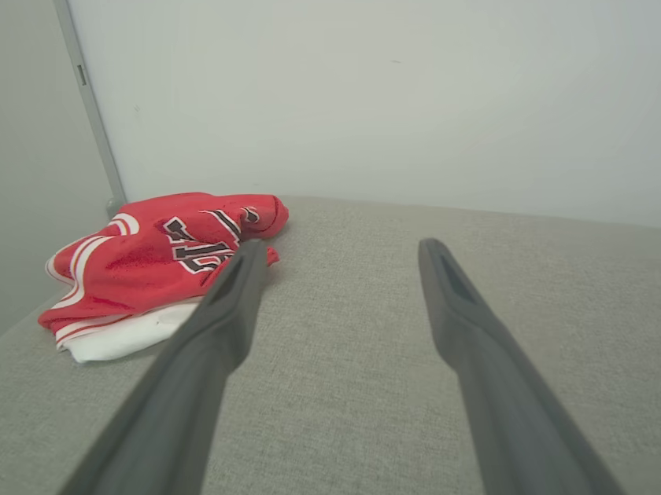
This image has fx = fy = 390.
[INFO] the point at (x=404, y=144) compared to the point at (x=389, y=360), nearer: The point at (x=389, y=360)
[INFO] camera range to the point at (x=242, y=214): 34.2 cm
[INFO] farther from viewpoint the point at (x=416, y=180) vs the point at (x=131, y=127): The point at (x=131, y=127)
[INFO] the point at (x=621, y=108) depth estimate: 51.4 cm
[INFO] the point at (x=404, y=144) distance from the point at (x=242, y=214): 38.8 cm
